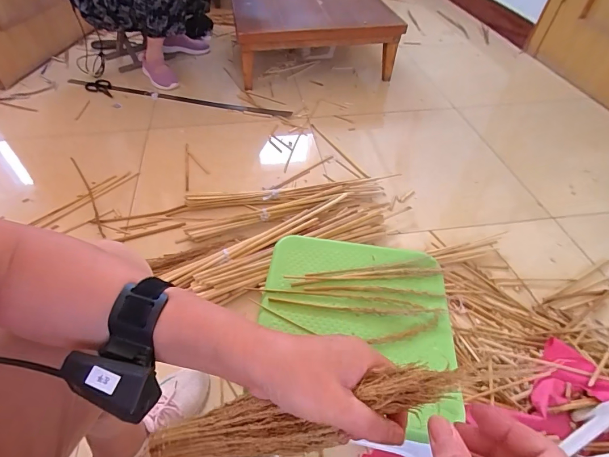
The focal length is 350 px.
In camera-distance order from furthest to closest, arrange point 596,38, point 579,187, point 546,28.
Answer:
point 546,28 → point 596,38 → point 579,187

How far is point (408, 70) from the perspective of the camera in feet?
5.11

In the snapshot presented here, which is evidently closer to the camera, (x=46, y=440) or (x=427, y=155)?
(x=46, y=440)

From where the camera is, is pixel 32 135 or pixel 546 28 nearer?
pixel 32 135

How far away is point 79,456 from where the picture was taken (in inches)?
23.59

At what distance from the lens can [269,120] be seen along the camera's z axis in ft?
4.29

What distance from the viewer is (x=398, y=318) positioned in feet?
1.49

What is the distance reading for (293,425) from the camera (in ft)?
0.91

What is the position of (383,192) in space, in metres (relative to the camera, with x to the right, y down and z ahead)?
(0.233, -0.111, 1.071)

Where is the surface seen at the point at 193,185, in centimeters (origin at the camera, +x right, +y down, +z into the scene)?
(-35.7, -13.7, 110.0)

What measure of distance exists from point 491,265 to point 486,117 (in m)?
0.80

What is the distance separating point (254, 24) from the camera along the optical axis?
1541 mm

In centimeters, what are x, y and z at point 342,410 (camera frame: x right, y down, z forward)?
(2.4, 11.9, 24.3)

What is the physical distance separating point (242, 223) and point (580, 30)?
5.211 feet

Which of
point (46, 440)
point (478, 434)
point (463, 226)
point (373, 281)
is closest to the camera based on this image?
point (478, 434)

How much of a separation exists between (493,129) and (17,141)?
1.78m

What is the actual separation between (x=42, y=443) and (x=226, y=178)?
859mm

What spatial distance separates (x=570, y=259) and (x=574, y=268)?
0.080 ft

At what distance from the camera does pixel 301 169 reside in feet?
3.67

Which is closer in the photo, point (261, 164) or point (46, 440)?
point (46, 440)

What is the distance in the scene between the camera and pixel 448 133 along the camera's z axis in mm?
1242

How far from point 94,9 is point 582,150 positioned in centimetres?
185.3

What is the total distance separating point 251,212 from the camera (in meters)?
0.96
